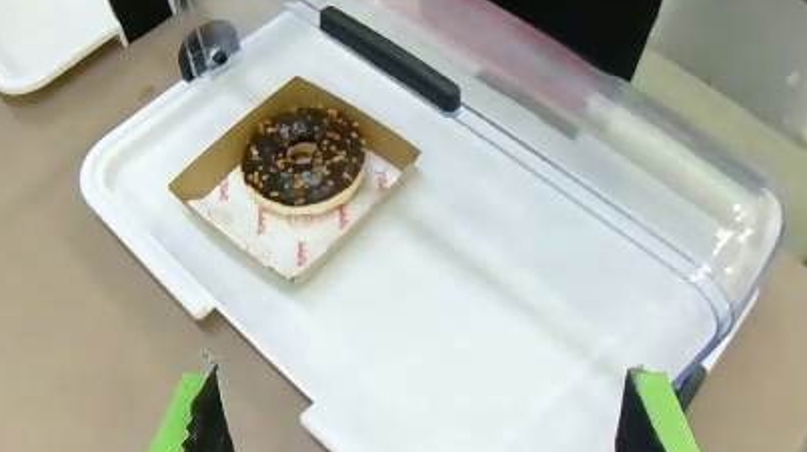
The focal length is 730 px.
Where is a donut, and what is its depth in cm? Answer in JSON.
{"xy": [307, 153], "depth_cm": 53.7}
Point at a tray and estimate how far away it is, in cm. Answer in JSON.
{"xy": [443, 351], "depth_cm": 47.4}
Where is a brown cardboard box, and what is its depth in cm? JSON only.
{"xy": [203, 173], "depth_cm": 53.3}
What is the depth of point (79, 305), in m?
0.50
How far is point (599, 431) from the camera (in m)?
0.44
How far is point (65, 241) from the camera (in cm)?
52.7
